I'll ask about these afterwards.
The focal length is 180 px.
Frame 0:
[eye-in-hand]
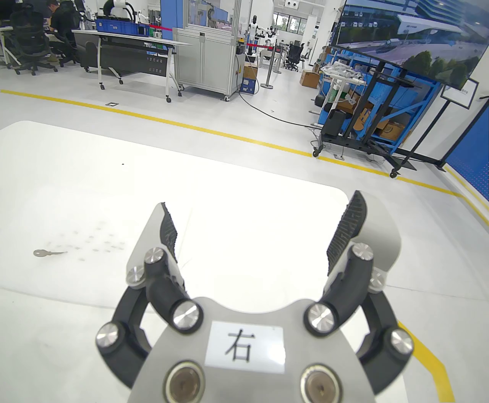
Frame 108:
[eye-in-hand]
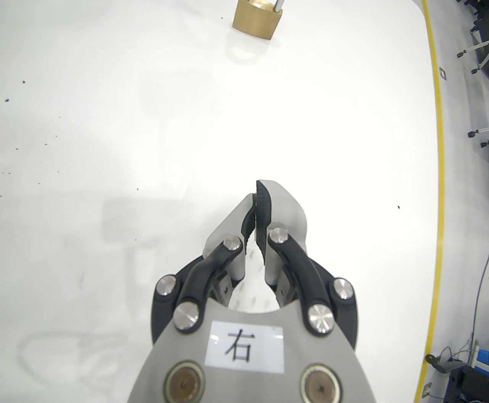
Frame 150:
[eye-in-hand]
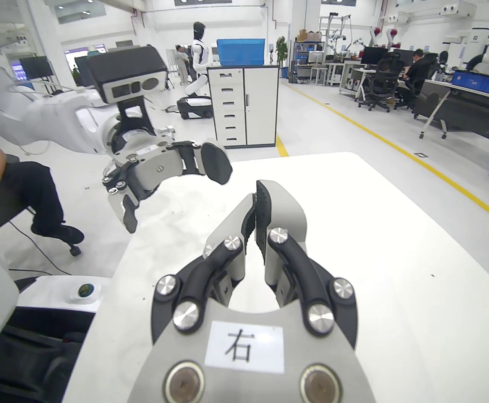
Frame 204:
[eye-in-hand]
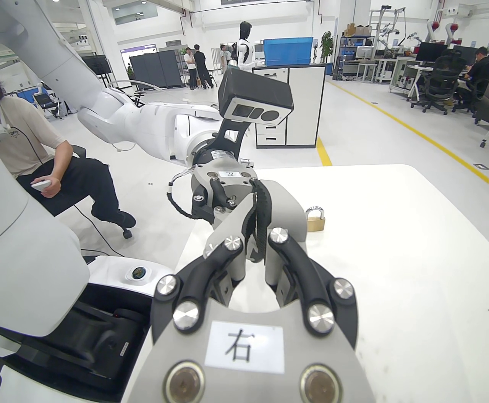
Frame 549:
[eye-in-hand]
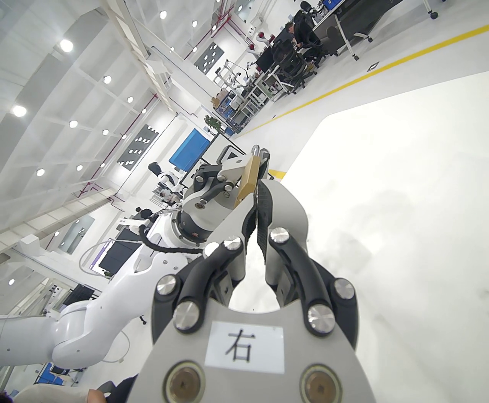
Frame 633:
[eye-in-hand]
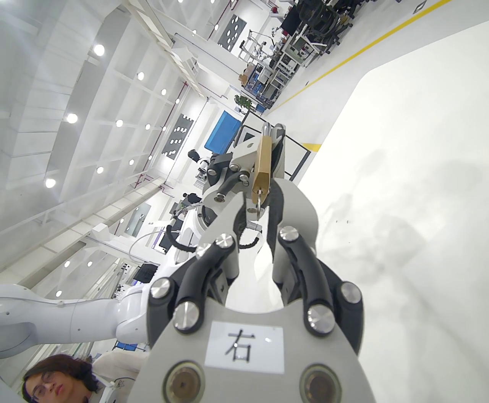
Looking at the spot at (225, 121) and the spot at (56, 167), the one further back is the spot at (56, 167).
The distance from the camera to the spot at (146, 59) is 422.3 centimeters.
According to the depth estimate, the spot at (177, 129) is 657.1 centimeters from the camera.
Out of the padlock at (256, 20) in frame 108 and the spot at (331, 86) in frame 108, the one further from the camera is the spot at (331, 86) in frame 108.
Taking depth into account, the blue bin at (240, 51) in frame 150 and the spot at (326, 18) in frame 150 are 551.5 centimeters apart.
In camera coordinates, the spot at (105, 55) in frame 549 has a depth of 344.7 centimeters.
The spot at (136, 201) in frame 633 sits 625.0 centimeters from the camera.
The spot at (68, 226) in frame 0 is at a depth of 28.7 centimeters.
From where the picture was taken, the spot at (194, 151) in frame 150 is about 23.3 centimeters away.
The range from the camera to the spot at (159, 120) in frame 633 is 633.1 centimeters.
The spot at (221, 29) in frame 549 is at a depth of 600.2 centimeters.
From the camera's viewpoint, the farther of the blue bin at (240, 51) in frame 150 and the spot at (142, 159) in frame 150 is the blue bin at (240, 51) in frame 150.
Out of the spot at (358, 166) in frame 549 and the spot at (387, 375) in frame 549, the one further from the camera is the spot at (358, 166) in frame 549.
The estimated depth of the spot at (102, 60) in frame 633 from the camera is 306.5 centimeters.
